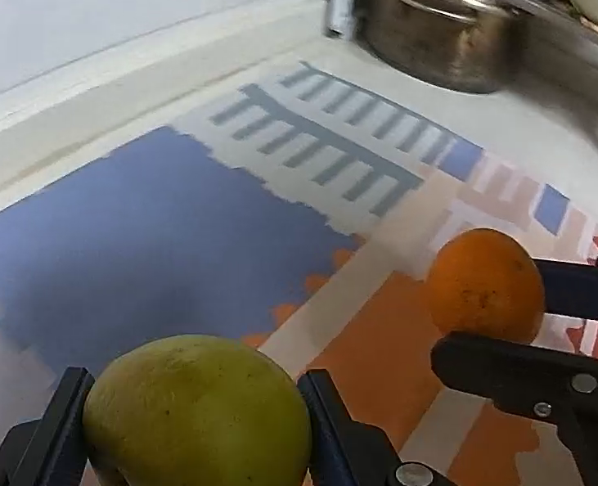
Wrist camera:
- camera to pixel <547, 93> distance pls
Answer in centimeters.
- 56.5 centimetres
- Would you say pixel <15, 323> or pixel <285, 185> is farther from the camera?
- Pixel <285, 185>
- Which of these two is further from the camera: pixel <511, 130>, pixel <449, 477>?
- Pixel <511, 130>
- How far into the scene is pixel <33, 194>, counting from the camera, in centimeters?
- 29.5 centimetres
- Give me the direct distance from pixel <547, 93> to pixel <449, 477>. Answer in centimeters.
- 52.3 centimetres
